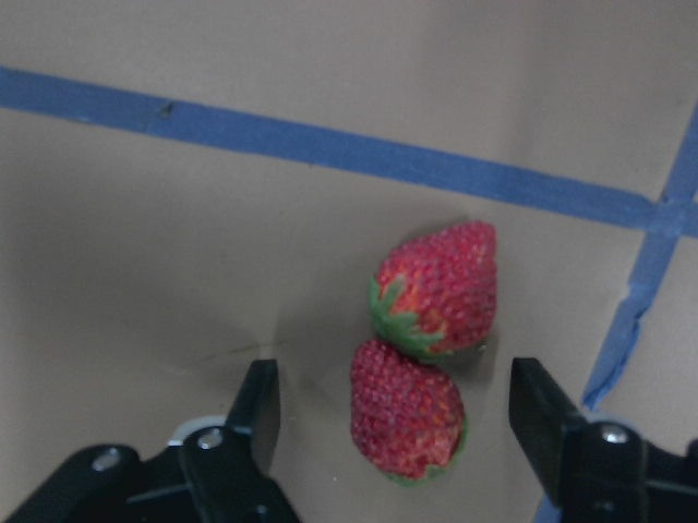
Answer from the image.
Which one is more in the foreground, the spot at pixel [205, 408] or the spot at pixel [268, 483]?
The spot at pixel [268, 483].

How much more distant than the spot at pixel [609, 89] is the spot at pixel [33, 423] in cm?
2.5 cm.

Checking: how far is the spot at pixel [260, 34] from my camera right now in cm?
12.3 cm.

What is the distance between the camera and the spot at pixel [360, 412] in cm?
13.6 cm.

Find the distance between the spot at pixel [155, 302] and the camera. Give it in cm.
14.3 cm.

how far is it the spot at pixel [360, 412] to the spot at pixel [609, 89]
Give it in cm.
10.5 cm.

